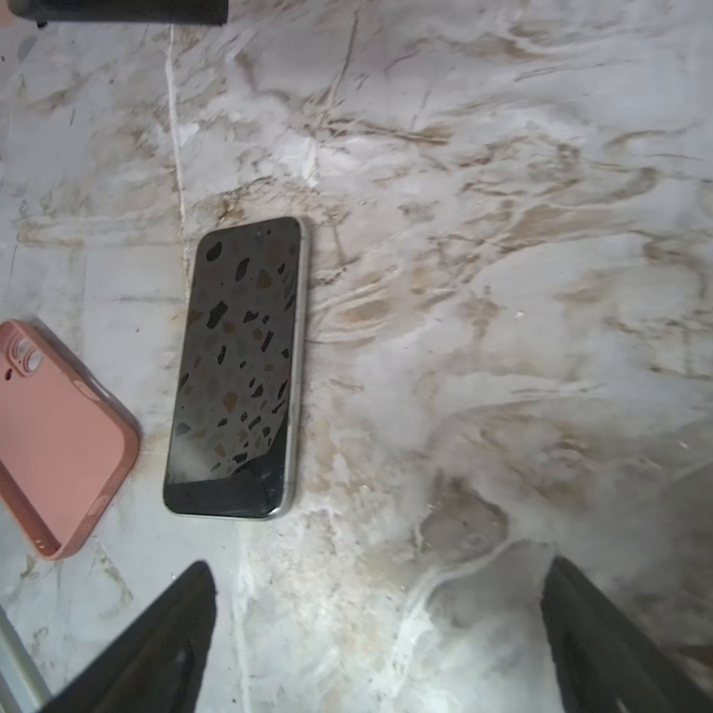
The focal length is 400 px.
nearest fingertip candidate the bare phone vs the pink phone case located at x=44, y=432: The bare phone
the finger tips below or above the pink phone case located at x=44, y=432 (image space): Below
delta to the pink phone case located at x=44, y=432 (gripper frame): 199 mm left, 59 mm down, 134 mm forward
